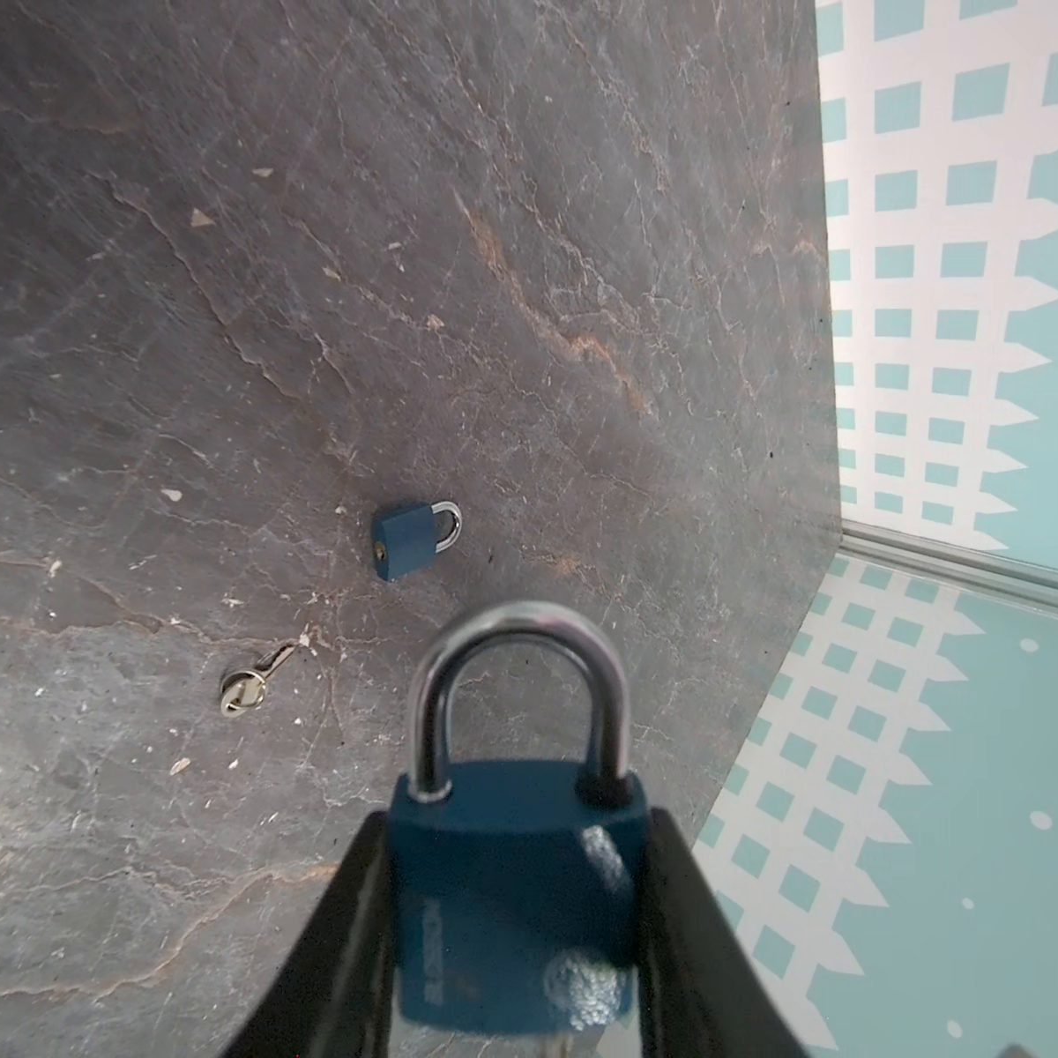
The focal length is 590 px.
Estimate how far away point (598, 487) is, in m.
0.342
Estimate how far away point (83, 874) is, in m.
0.188
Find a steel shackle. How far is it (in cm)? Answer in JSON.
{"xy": [511, 622], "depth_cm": 8.2}
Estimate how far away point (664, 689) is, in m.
0.469
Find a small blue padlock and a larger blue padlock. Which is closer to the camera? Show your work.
Small blue padlock: pixel (406, 531), depth ≈ 23.7 cm
Larger blue padlock: pixel (517, 850), depth ≈ 8.2 cm
Compare the depths: 8.2 < 23.7
Closer to the camera: larger blue padlock
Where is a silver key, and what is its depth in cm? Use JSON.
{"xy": [247, 685], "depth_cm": 21.3}
